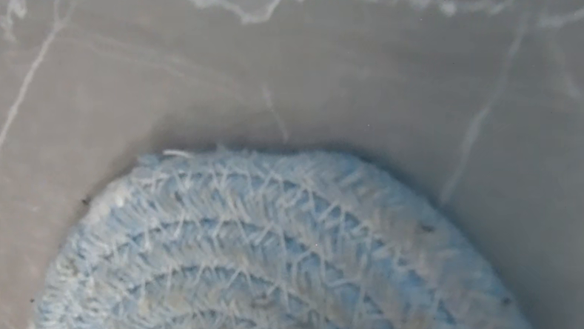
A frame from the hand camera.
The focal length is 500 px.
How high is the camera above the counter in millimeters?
around 83 millimeters
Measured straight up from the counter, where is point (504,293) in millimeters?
around 0 millimeters
